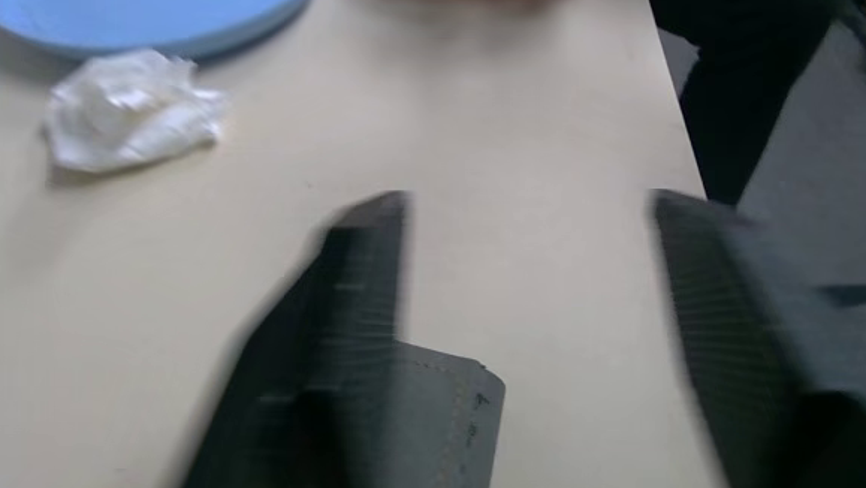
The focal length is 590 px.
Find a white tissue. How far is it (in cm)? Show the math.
Location: (132, 108)
Edges: (45, 124), (222, 93)
Span in the image = √((222 - 45)² + (124 - 93)²) = 180 px
Physical span ≈ 7.8 cm
Depth = focal length × physical span / span in the image = 590 × 7.8 / 180 = 25.6 cm
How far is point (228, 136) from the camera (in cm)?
27.5
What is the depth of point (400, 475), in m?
0.152
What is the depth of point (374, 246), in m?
0.081
